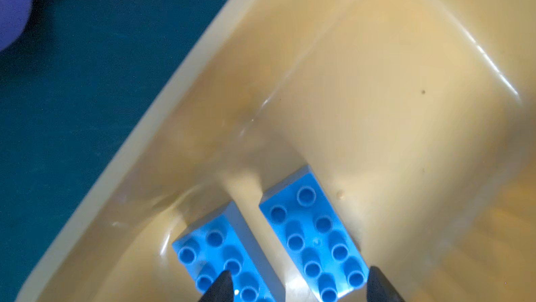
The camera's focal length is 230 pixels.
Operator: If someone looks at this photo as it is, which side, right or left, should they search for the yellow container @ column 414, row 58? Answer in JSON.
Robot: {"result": "right"}
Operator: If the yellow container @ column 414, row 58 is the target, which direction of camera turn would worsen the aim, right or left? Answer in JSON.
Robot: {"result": "left"}
